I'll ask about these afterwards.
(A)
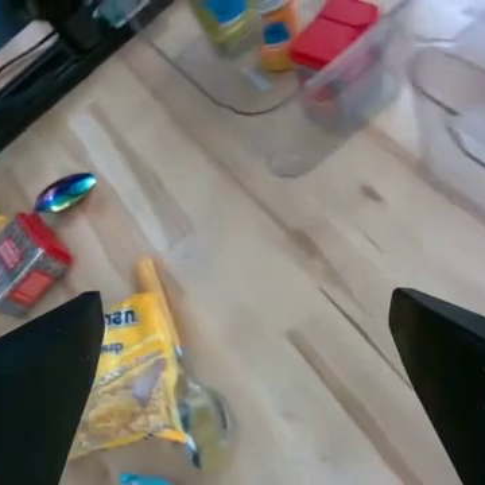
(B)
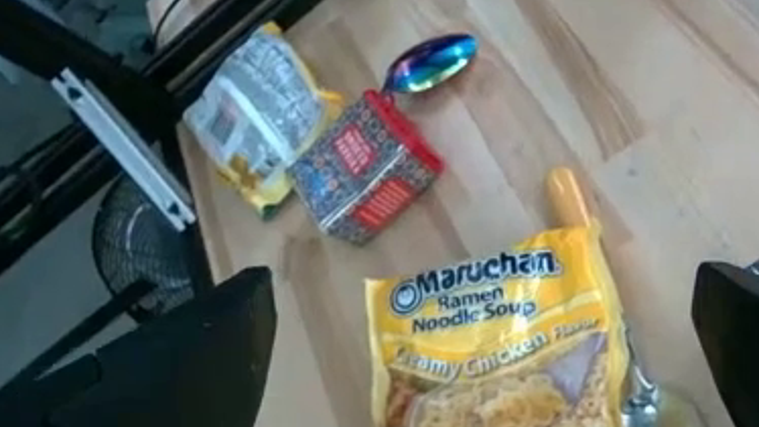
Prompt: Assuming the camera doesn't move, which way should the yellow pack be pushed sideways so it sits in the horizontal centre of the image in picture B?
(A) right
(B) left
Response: (B) left

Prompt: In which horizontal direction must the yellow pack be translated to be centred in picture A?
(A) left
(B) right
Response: (B) right

